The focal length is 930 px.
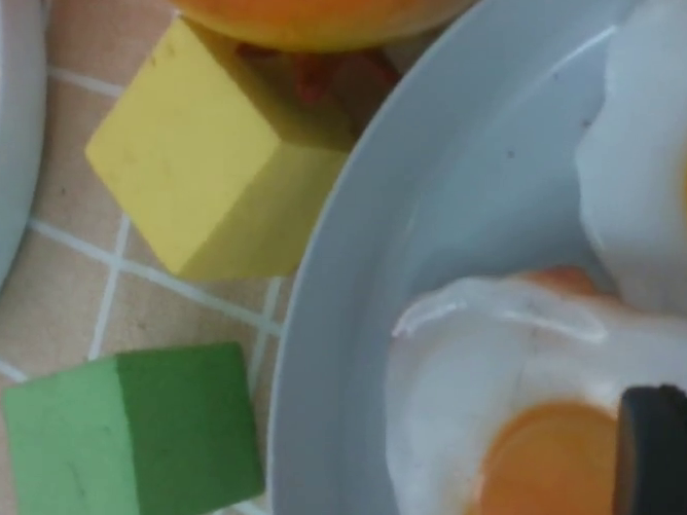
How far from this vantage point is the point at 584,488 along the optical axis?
14.5 centimetres

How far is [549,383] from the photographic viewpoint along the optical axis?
154 mm

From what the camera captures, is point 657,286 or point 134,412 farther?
point 134,412

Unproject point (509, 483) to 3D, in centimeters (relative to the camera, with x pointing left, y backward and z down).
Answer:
(-2.8, -15.4, 3.8)

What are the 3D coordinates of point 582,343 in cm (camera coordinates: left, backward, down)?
(-3.9, -15.0, 1.4)

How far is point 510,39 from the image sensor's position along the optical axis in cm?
16.9

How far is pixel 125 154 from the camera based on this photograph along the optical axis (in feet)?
0.64

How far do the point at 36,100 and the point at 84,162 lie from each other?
21 mm

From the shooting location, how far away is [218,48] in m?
0.18

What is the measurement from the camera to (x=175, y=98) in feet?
0.61

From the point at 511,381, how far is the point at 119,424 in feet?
0.27

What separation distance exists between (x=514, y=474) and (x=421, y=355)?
3.0 cm

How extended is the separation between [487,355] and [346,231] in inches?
1.66

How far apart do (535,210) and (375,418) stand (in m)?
0.06

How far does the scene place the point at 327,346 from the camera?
0.19m

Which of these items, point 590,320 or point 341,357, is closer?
point 590,320

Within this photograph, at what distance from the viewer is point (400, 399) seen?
0.575 feet

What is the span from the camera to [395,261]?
19.0 cm

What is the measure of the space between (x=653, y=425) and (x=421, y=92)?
0.311 feet

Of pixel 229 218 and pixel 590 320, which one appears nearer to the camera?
pixel 590 320

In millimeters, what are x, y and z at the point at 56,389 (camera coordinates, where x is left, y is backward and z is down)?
(60, -203, 27)
